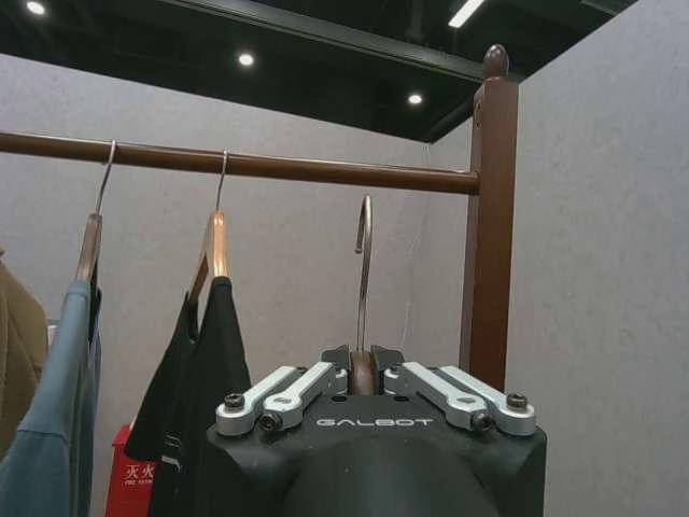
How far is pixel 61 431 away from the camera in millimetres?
264

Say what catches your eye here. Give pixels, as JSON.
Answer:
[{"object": "open black ceiling", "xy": [324, 65]}]

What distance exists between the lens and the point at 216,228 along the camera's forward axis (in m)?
0.421

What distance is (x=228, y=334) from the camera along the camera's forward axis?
0.320m
